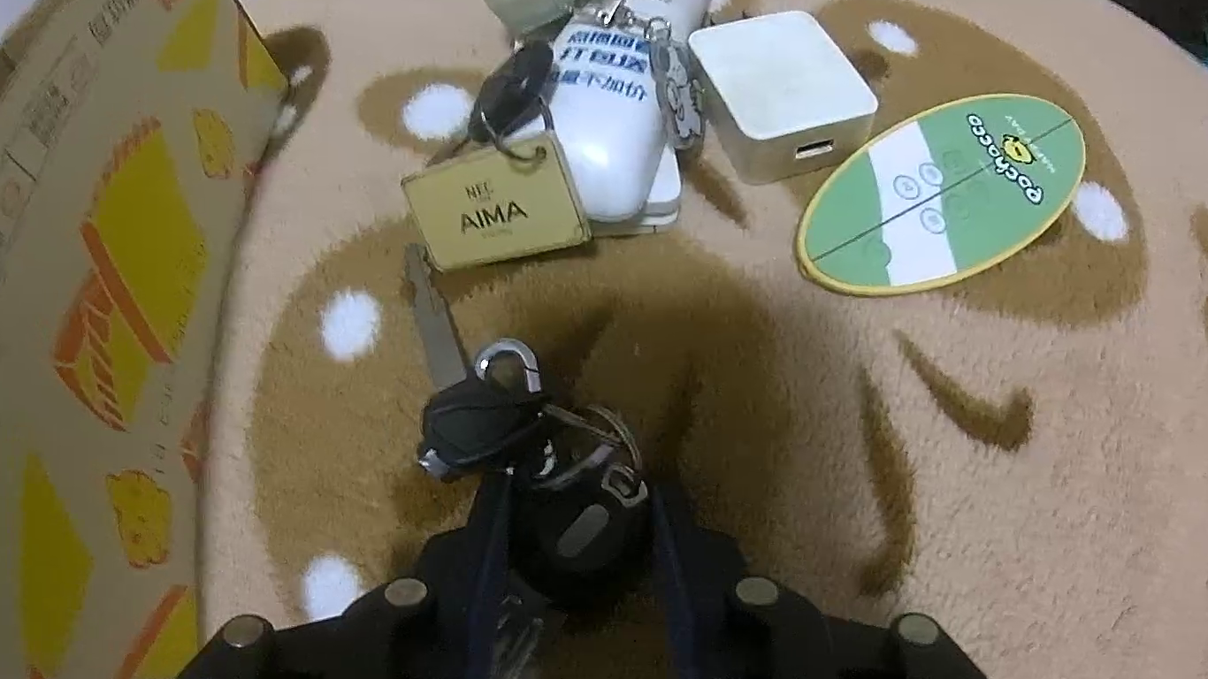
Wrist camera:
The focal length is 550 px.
Should I tell a person facing the camera to turn to their left from the green oval card located at <944, 183> to find the white pouch?
A) no B) yes
A)
In a photo editor, should I drag the gold AIMA tag located at <497, 214> right or left to bring it horizontally closer to the green oval card located at <944, 183>?
A) right B) left
A)
